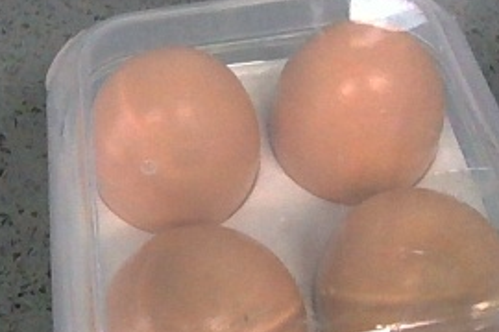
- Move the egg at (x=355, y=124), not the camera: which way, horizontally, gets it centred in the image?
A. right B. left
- B. left
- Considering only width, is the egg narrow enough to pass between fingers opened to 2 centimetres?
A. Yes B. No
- B. No
